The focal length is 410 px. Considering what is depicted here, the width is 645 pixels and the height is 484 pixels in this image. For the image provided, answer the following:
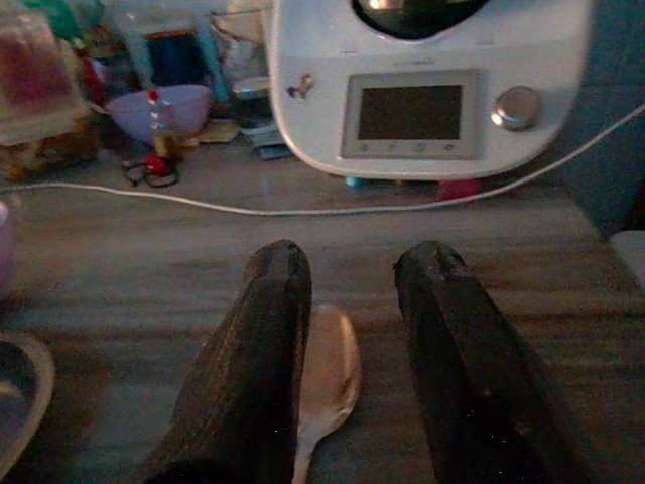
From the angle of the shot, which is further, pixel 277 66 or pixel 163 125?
pixel 163 125

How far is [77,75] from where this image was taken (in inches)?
23.46

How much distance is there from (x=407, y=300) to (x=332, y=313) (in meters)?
0.117

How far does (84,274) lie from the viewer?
30.1 cm

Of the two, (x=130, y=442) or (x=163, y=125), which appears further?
(x=163, y=125)

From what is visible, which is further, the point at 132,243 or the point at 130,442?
the point at 132,243

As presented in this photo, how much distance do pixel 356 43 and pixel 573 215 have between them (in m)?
0.236

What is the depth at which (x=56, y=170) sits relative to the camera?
50.9cm

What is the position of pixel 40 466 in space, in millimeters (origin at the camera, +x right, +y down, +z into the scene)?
(-119, 98, 174)

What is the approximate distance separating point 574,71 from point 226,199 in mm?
312

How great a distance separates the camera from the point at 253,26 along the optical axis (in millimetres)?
544

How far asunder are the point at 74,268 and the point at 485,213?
1.042 feet

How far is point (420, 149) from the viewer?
34.2 cm

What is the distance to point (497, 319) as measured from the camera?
67 mm

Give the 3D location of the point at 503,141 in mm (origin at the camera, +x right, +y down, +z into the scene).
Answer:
(145, -74, 324)

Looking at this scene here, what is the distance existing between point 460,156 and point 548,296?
140 mm

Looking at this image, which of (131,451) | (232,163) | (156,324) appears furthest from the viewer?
(232,163)

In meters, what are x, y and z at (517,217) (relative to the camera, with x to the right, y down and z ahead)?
(0.149, -0.014, 0.310)

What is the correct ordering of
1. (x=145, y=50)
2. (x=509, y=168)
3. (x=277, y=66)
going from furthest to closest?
(x=145, y=50) → (x=277, y=66) → (x=509, y=168)

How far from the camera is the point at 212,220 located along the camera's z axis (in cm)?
35.8

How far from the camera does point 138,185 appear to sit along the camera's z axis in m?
0.444

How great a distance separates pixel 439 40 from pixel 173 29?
0.414m

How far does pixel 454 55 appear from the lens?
34.8cm
